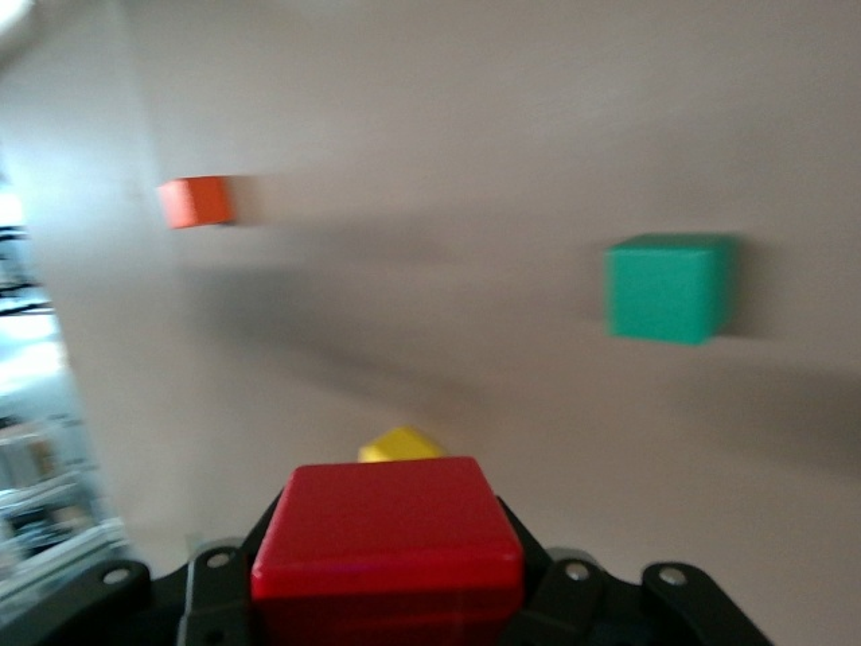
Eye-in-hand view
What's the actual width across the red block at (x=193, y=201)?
52 millimeters

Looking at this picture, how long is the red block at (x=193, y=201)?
77 millimeters

